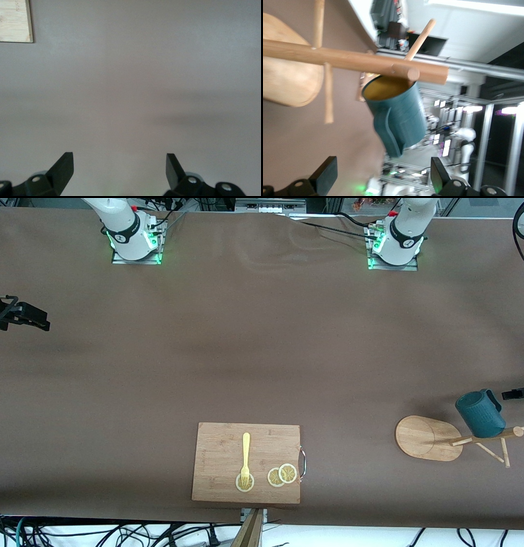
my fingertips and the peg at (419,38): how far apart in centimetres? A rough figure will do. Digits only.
16

